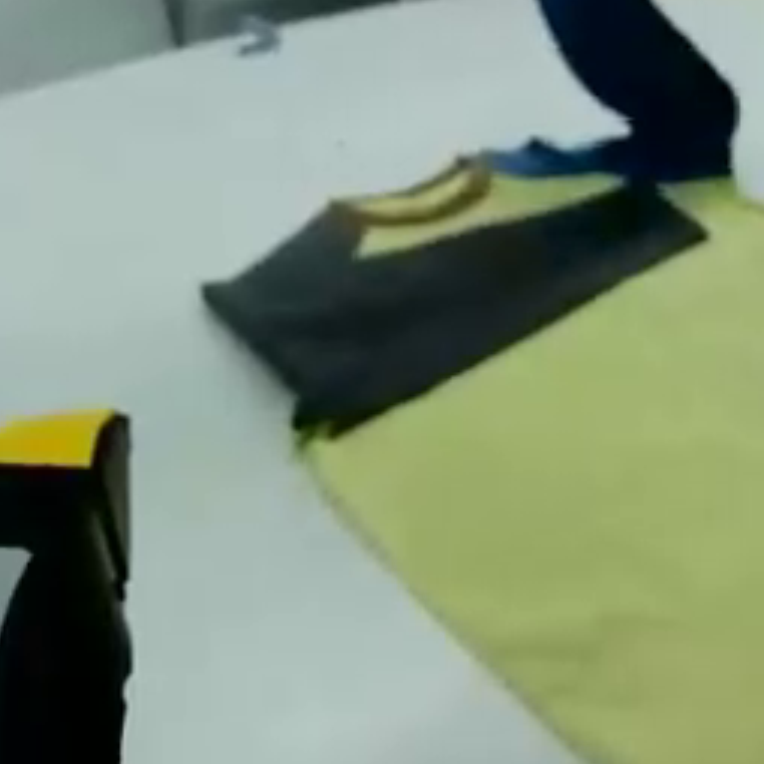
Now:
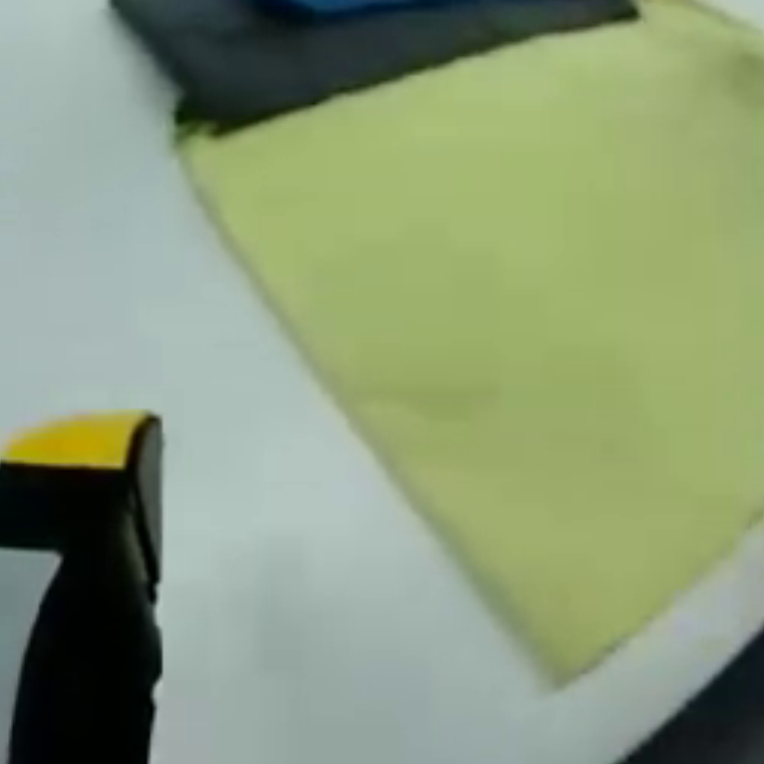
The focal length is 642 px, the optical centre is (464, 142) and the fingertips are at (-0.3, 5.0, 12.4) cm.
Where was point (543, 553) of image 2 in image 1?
[682, 759]
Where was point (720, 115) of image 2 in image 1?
out of view
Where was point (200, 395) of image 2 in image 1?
[347, 667]
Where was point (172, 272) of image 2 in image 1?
[315, 569]
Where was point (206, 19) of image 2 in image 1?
[302, 313]
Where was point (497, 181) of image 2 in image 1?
[604, 441]
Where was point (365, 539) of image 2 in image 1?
out of view
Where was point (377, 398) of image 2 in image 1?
[520, 656]
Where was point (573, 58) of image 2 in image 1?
[654, 295]
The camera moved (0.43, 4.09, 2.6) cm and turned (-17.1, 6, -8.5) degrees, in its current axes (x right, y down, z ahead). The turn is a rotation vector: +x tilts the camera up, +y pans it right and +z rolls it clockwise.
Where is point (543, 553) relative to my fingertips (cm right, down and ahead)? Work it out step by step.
Match in image 1: (682, 759)
Lens distortion: too large to triangulate
Depth ≈ 15.3 cm
Right of the camera ≈ 2.2 cm
Down from the camera ≈ 11.6 cm
From the fingertips = (right, down, depth) − fingertips = (2.2, 11.6, 15.3) − (-0.3, 5.0, 12.4) = (2.5, 6.6, 2.9) cm
Between the fingers? no
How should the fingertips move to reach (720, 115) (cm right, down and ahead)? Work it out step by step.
Match in image 1: out of view, so can't triangulate
Depth ≈ 33.3 cm
Right of the camera ≈ 14.1 cm
Down from the camera ≈ -1.5 cm
From the fingertips = (right, down, depth) − fingertips = (14.1, -1.5, 33.3) − (-0.3, 5.0, 12.4) = (14.4, -6.5, 20.9) cm
Between the fingers? no
